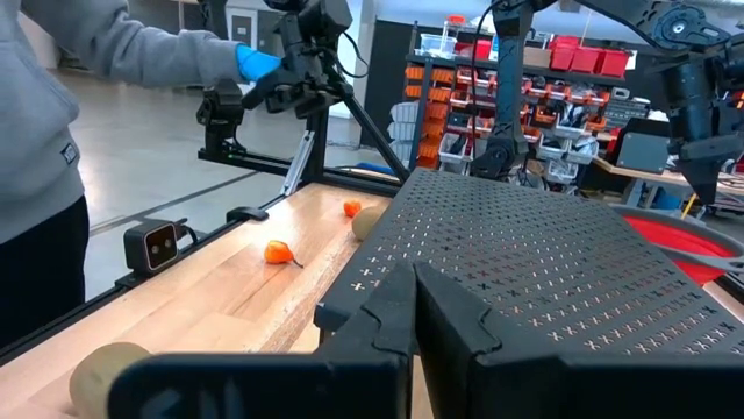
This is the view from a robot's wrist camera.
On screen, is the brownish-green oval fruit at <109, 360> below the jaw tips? yes
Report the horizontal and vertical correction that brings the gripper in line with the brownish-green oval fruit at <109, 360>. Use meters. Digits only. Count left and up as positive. [0.240, -0.167]
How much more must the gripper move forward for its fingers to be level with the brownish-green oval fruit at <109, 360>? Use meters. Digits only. 0.139
